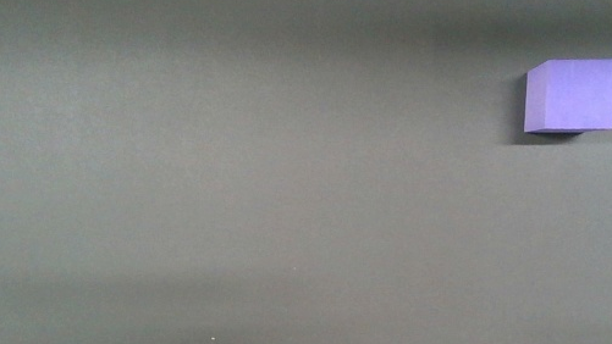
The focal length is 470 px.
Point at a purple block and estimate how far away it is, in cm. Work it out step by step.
Position in the image: (572, 92)
Edges: (571, 60), (571, 132)
Size in pixels = 132 - 60 = 72 px
Real size ≈ 6.2 cm
Depth = focal length · real size / size in pixels = 470 · 6.2 / 72 = 40.5 cm
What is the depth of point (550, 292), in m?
0.502
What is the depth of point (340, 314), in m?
0.518
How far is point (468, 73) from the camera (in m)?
0.471
